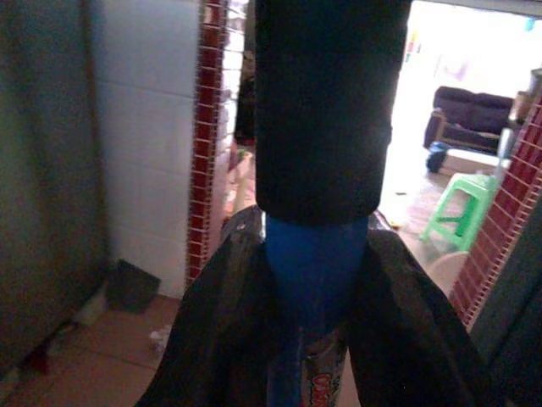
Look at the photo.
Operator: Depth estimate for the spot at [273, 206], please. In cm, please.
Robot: 6.4 centimeters
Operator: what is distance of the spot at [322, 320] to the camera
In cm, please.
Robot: 7.4 centimeters
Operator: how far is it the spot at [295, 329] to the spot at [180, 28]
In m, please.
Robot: 0.948 meters
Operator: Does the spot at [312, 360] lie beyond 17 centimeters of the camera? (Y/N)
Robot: N
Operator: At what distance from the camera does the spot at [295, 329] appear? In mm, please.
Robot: 75 millimeters
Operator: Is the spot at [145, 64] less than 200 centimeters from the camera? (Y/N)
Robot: Y
